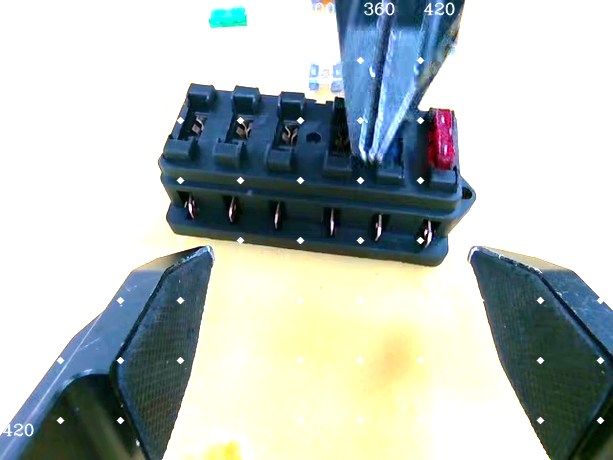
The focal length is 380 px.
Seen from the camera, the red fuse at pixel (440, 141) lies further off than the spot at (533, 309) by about 3.1 cm.
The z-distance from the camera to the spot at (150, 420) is 6.5 cm.
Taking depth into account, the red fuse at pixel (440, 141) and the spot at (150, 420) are 9.4 cm apart.
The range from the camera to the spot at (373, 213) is 11.2 cm.
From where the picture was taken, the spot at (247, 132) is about 12.4 cm away.
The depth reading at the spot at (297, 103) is 11.8 cm.
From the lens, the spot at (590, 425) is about 5.9 cm away.
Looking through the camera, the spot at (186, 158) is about 11.3 cm away.
